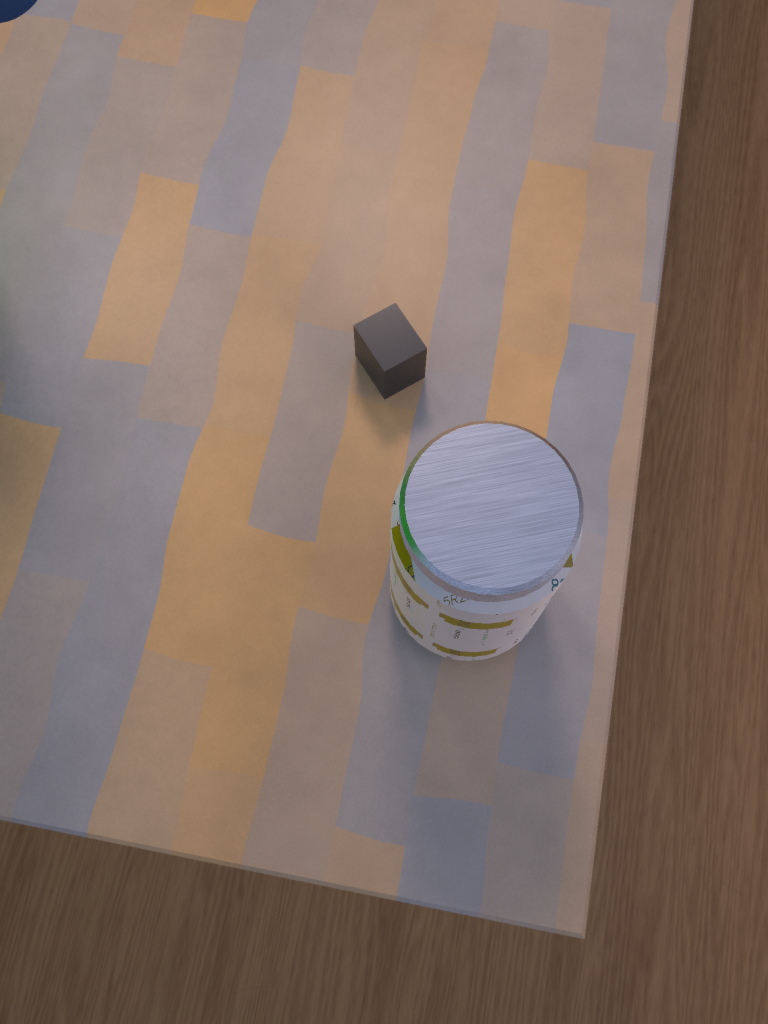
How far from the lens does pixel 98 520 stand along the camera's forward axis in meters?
0.492

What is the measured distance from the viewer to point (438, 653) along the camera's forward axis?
46.2cm

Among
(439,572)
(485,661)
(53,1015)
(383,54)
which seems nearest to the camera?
(439,572)

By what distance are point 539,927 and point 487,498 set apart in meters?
0.201

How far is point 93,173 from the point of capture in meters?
0.557

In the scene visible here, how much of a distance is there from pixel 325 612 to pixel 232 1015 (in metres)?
0.697

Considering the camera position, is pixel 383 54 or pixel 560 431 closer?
pixel 560 431

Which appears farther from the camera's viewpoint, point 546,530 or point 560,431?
point 560,431

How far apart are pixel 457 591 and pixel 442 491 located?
0.037 m

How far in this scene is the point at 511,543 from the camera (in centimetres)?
35.8

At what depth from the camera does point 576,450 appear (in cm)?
50.3

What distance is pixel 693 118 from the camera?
1.337 metres

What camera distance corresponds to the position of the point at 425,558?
357 mm

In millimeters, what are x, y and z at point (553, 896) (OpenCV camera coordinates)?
(74, 169, 436)

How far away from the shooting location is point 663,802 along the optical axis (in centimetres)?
105.5

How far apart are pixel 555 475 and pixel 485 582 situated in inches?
1.92

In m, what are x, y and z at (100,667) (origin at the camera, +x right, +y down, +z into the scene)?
(-0.134, 0.073, 0.469)
